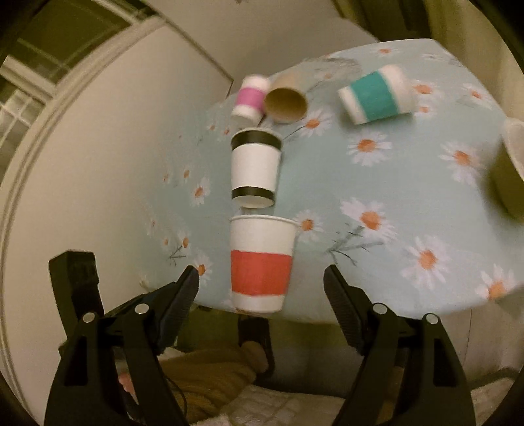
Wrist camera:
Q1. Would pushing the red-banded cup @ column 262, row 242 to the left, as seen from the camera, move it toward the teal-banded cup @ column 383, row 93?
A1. No

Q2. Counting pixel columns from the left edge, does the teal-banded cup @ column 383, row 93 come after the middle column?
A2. Yes

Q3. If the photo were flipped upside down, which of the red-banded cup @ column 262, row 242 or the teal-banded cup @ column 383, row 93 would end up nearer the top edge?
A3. The red-banded cup

